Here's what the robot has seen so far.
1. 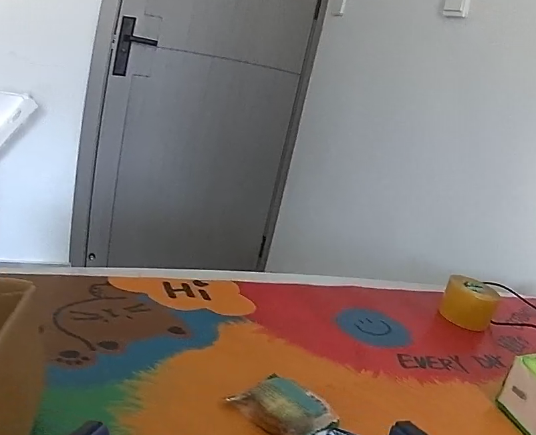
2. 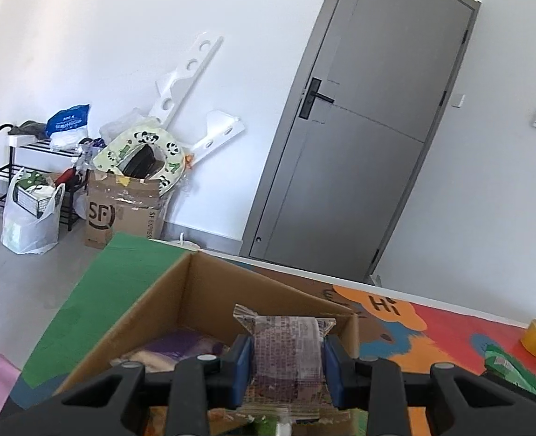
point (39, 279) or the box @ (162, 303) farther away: point (39, 279)
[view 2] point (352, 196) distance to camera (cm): 191.0
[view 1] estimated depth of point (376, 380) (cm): 43.6
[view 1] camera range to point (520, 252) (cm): 96.7
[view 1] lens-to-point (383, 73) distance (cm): 150.0
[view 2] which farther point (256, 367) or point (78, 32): point (78, 32)
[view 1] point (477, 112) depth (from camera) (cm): 112.4
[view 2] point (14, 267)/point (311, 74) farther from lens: point (311, 74)
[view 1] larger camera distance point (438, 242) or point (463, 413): point (438, 242)
